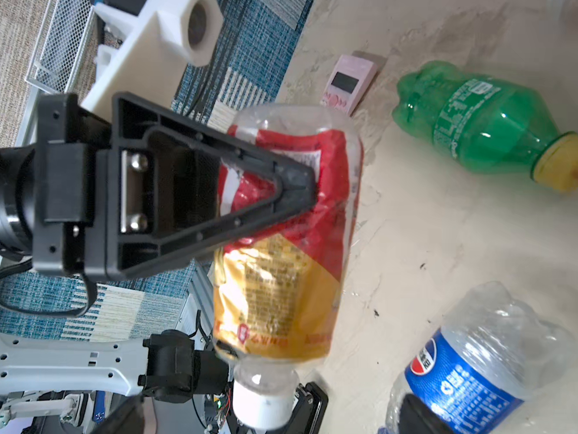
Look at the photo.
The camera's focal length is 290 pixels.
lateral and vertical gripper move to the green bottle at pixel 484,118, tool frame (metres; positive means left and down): -0.154, -0.064
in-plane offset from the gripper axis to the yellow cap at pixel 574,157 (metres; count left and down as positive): -0.183, -0.049
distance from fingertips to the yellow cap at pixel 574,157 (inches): 8.6
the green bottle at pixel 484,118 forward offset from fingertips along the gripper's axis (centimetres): 15.6
